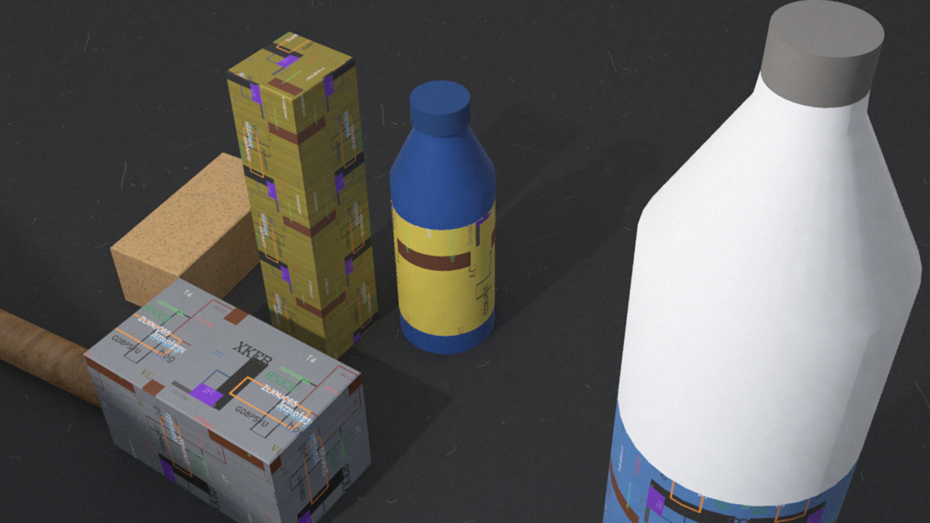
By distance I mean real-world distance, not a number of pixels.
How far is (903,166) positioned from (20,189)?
1.958 feet

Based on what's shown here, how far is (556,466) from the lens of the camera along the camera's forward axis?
1.910ft

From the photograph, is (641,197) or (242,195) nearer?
(242,195)

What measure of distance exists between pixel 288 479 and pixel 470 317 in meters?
0.154

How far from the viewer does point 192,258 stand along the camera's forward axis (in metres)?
0.640

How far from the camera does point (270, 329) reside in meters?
0.559

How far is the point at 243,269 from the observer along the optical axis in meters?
0.687

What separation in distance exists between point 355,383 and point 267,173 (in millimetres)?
115

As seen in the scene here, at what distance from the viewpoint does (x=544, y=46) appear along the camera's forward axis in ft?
2.903

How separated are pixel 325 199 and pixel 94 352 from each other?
0.443 ft

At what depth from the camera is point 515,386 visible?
623 millimetres

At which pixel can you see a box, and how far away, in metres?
(232, 407), 0.521 metres

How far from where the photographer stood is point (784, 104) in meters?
0.308

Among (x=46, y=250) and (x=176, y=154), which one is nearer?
(x=46, y=250)

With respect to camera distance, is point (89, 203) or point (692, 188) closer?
point (692, 188)

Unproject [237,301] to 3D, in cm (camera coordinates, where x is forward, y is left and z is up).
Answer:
(67.6, 13.7, -2.4)

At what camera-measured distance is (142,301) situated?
668mm

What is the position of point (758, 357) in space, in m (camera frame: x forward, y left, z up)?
(0.331, -0.086, -0.028)
